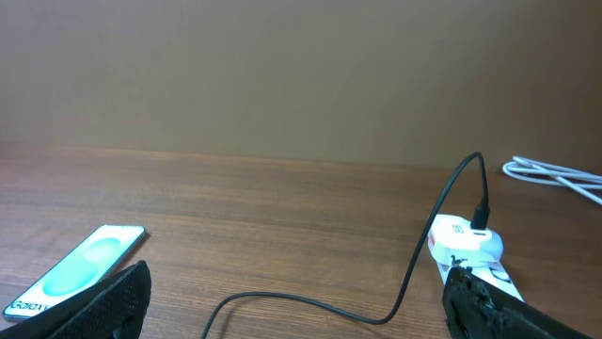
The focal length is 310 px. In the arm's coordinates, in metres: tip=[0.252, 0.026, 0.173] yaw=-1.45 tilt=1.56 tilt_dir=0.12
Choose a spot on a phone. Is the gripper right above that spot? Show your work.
Phone: at (88, 263)
Where the gripper would land: below the picture
Gap right in the picture ~ -0.243 m
Gap up in the picture ~ 0.198 m
Picture right, in the arm's axes = (cos(yaw), sin(yaw)) = (cos(-1.45), sin(-1.45)) = (0.121, -0.993)
Picture up, in the arm's axes = (-sin(yaw), cos(yaw)) = (0.993, 0.121)
Move = gap right * picture right + gap up * picture up = -0.243 * (0.121, -0.993) + 0.198 * (0.993, 0.121) = (0.167, 0.265) m
Target = tip + move = (0.252, 0.026) + (0.167, 0.265) = (0.419, 0.291) m
Length of the move = sqrt(0.167**2 + 0.265**2) = 0.313 m
Lined up (within 0.02 m)? 0.313 >= 0.02, so no
